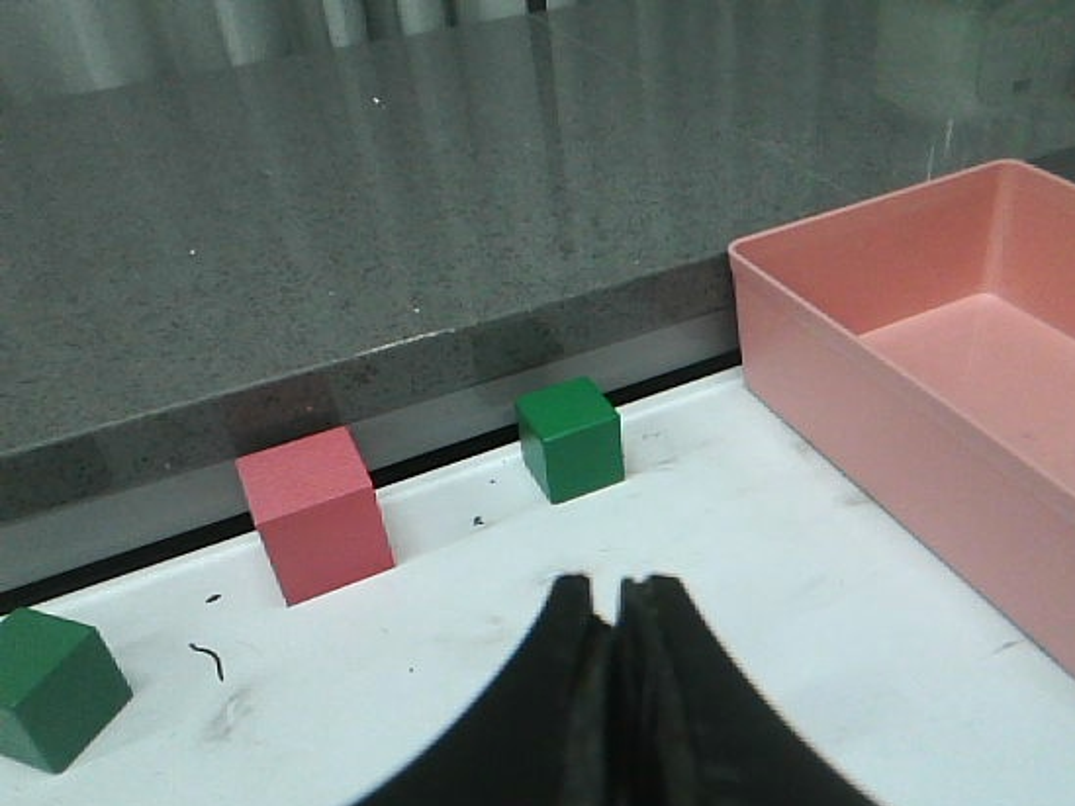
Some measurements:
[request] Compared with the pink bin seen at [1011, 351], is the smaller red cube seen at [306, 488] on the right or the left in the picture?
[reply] Left.
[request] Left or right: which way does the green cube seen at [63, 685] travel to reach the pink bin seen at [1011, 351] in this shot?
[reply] Right.
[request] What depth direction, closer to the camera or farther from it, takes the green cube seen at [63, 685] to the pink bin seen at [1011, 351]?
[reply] Farther.
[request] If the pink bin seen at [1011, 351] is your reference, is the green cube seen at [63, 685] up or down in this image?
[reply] Down.
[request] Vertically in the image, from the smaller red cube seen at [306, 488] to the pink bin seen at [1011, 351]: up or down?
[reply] Up.
